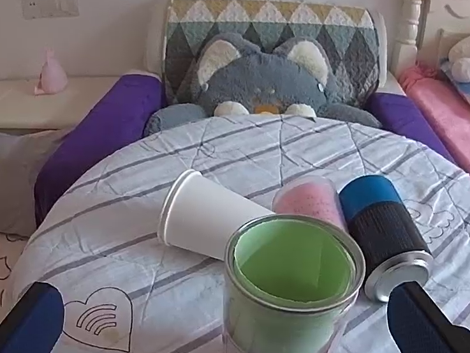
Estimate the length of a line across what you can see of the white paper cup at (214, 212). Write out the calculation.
Physical size ≈ 6.2 cm
Endpoints: (193, 251), (227, 189)
Apparent size = √((227 - 193)² + (251 - 189)²) = 71 px
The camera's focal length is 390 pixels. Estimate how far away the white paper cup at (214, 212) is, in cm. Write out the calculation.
Depth = focal length · physical size / apparent size = 390 · 6.2 / 71 = 34.1 cm
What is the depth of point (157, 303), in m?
0.31
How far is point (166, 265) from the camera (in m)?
0.35
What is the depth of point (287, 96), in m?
1.04
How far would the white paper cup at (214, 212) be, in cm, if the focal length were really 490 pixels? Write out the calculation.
Depth = focal length · physical size / apparent size = 490 · 6.2 / 71 = 42.8 cm
